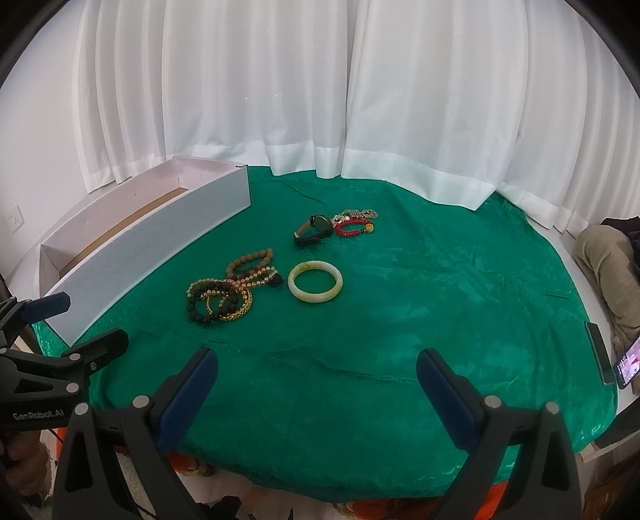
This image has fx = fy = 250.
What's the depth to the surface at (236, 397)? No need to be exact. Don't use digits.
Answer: Two hundred twenty millimetres.
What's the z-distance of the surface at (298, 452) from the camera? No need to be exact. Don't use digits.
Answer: One hundred eighty-three millimetres.
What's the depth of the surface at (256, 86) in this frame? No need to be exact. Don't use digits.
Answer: Five hundred thirty-one millimetres.
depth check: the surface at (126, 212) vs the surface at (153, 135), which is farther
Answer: The surface at (153, 135).
